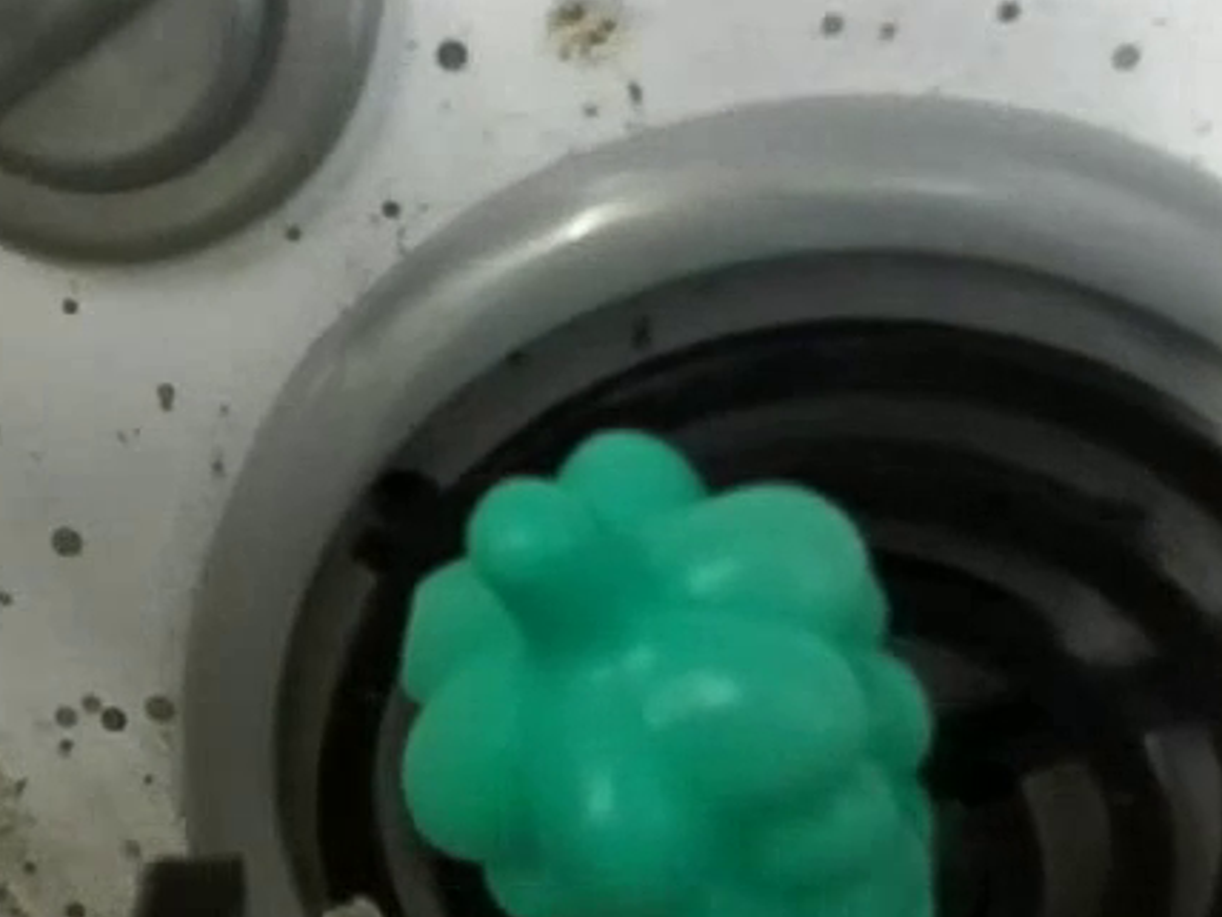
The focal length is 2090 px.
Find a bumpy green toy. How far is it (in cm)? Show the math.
Position in the image: (669, 732)
Edge pixels: (405, 763), (930, 736)
Apparent span = sqrt((930 - 405)**2 + (763 - 736)**2) = 526 px
True span ~ 4.1 cm
Distance = focal length * true span / apparent span = 2090 * 4.1 / 526 = 16.3 cm
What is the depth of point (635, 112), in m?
0.191
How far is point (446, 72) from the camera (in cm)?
19.1
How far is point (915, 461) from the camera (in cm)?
18.6
